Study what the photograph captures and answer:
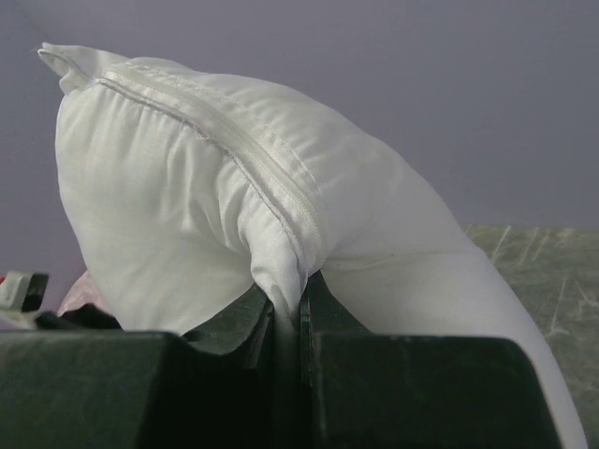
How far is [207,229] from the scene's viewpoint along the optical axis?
0.144m

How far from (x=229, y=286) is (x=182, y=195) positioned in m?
0.041

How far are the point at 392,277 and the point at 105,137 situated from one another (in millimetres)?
133

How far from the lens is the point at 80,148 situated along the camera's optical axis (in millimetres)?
161

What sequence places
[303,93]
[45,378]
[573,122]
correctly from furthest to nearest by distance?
[303,93]
[573,122]
[45,378]

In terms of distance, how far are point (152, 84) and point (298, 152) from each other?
2.75 inches

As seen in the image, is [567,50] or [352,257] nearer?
[352,257]

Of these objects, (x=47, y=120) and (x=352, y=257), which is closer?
(x=352, y=257)

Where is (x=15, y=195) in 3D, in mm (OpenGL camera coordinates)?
(-565, 52, -705)

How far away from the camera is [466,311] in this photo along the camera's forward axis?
147mm

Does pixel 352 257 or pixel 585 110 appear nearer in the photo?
pixel 352 257

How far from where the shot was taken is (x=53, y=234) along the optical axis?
76.1 cm

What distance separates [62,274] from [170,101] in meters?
0.804

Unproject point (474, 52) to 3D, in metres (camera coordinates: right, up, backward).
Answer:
(0.216, 0.218, -0.468)

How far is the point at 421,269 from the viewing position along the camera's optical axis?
0.153 metres

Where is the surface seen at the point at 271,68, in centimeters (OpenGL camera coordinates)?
(-5.8, 25.4, -60.6)

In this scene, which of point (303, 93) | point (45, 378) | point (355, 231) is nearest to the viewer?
point (45, 378)

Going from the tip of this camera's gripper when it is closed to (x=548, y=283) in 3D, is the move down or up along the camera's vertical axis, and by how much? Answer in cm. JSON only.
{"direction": "down", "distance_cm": 8.2}

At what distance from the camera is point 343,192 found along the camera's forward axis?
0.420ft

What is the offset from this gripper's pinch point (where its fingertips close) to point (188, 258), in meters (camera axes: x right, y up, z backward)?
(-0.044, 0.003, -0.004)

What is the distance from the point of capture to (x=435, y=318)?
0.145m

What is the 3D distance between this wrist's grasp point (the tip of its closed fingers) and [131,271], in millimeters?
78

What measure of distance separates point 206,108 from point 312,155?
0.045 metres

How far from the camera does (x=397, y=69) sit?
0.527m

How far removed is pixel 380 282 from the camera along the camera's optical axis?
147 mm

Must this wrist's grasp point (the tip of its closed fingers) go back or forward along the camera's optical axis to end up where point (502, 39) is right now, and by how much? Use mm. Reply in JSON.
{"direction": "forward", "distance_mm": 295}

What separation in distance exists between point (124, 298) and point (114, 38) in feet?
2.279
